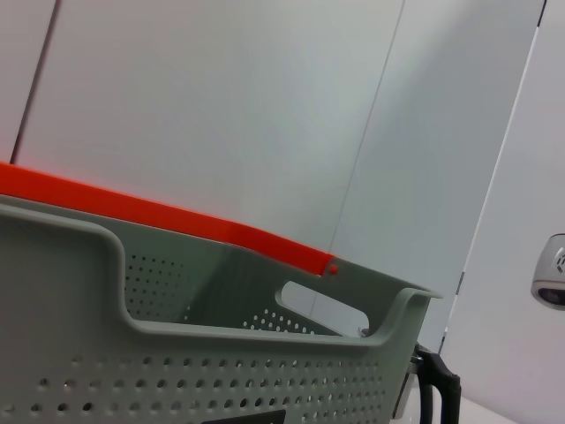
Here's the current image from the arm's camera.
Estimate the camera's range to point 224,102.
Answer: Roughly 0.533 metres.
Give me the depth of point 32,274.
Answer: Roughly 0.191 metres.
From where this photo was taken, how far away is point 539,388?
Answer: Roughly 0.854 metres.
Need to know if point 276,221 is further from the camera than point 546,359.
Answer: No.
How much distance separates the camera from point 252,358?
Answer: Roughly 0.271 metres.
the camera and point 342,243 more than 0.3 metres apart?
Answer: Yes.
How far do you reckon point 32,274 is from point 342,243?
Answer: Roughly 0.549 metres.
